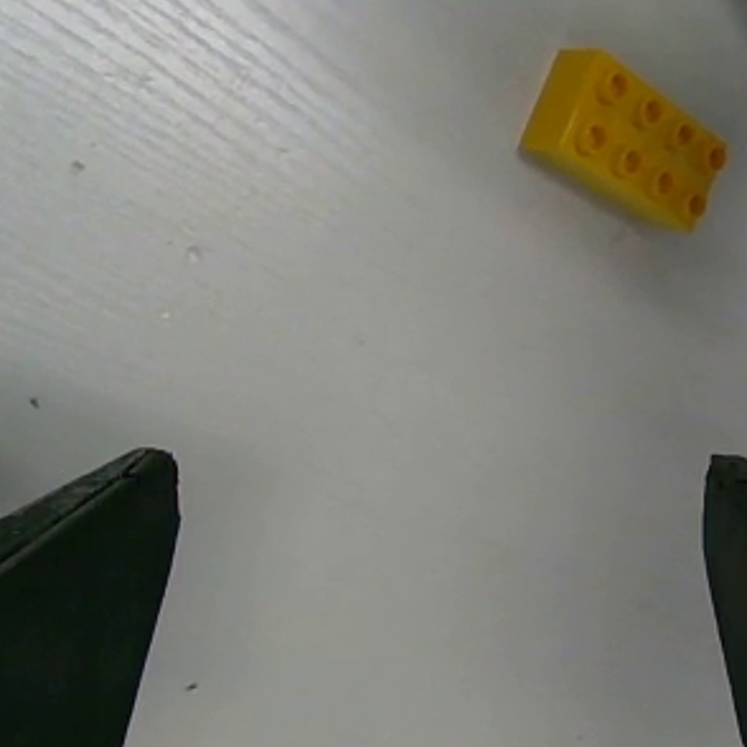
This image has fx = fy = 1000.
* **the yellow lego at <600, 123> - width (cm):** 3.3
